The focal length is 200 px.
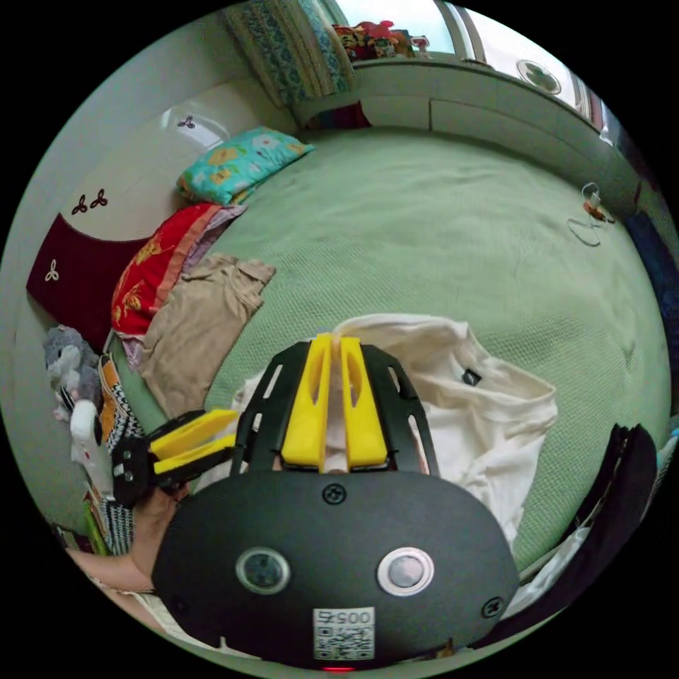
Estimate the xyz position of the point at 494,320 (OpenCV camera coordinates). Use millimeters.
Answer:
(217, -34, 233)

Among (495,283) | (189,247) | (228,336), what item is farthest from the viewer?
(189,247)

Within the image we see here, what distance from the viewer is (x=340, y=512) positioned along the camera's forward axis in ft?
0.134

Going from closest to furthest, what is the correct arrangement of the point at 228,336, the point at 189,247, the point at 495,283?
the point at 495,283
the point at 228,336
the point at 189,247

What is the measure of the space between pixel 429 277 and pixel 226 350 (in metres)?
0.360

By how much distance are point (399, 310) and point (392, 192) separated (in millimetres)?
344

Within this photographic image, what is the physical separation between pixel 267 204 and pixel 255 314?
1.454ft

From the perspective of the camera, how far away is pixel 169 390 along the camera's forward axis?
1.029 ft

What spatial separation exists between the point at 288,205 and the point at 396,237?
0.352 meters

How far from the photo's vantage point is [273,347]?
0.302 metres

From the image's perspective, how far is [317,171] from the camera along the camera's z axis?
54.2 centimetres

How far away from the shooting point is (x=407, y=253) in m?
0.308

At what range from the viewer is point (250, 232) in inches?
18.59

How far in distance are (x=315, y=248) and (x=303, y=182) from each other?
38.8 centimetres

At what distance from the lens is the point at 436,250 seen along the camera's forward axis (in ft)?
0.979

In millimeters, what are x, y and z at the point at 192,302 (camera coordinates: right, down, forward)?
(-328, -91, 358)

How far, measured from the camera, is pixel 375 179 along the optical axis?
43.5cm

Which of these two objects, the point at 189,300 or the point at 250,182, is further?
the point at 250,182

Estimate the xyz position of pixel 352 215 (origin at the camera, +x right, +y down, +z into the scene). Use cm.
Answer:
(2.4, -27.9, 38.0)

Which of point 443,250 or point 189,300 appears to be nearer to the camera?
point 443,250

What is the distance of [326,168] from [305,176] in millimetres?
78

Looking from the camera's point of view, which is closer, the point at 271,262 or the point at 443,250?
the point at 443,250

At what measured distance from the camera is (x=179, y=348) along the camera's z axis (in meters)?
0.327
